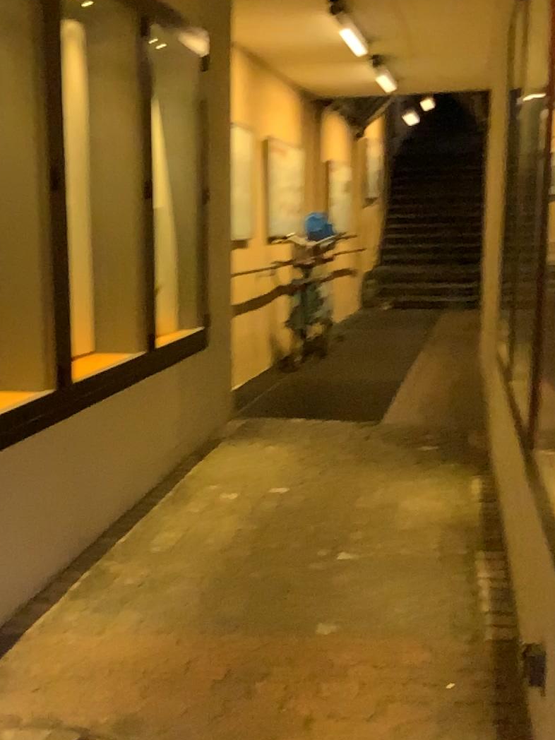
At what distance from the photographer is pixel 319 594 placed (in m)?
3.76

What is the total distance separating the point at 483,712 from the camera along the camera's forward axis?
2.88 metres

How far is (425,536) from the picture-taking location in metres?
4.46

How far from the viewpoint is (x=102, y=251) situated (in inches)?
186

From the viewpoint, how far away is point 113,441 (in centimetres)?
476

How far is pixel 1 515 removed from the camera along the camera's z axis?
11.7ft

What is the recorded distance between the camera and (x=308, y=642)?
3.34 metres

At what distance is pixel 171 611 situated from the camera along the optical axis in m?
3.57
